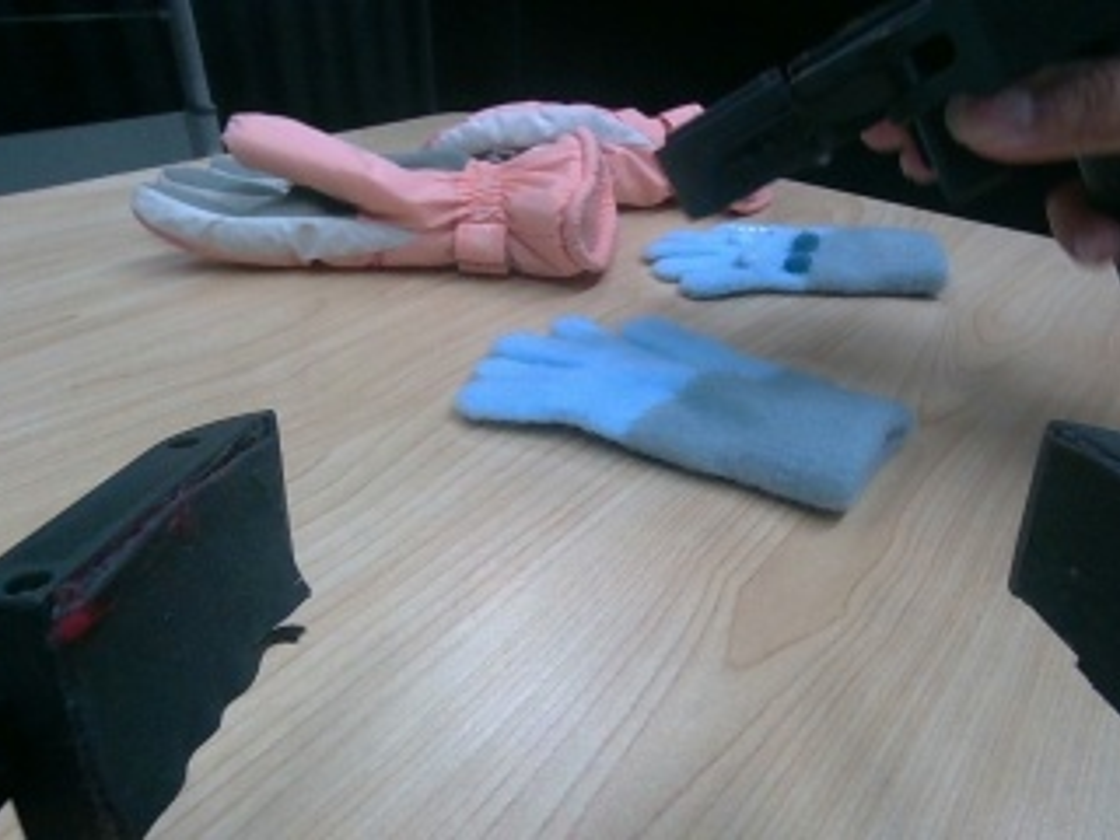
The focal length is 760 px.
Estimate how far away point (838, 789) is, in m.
0.140
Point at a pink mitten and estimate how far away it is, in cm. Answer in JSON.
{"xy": [502, 131], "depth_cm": 38.7}
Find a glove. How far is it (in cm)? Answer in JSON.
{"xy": [736, 257], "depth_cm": 35.0}
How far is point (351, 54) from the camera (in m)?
0.913
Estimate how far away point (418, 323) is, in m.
0.300
